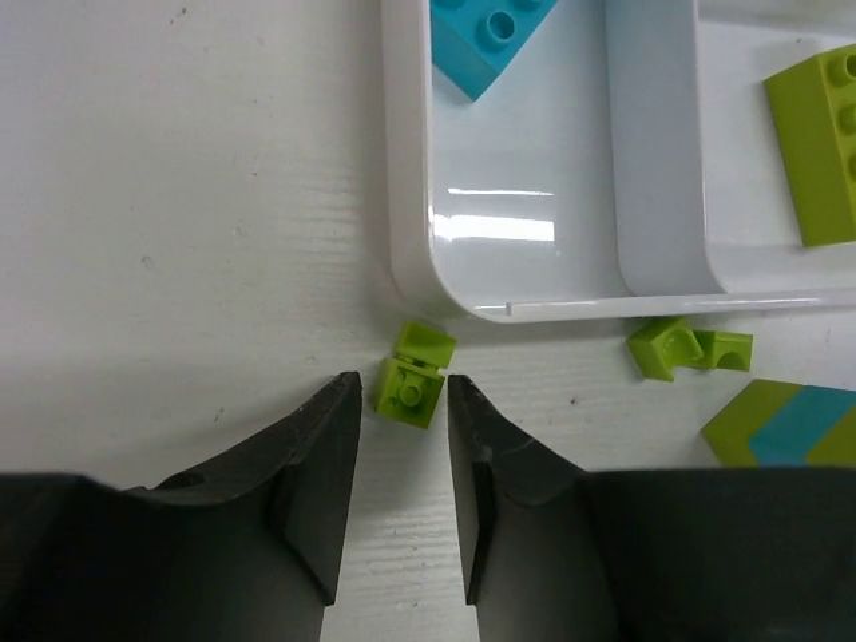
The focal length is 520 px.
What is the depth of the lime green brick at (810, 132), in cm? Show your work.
Physical size ≈ 6.3 cm
Edge pixels: (810, 58), (810, 245)
Size in the image = 245 - 58 = 187 px
Depth = focal length · physical size / size in the image = 520 · 6.3 / 187 = 17.5 cm
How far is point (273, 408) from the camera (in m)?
0.15
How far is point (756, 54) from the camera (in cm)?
18.5
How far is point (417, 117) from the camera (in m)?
0.12
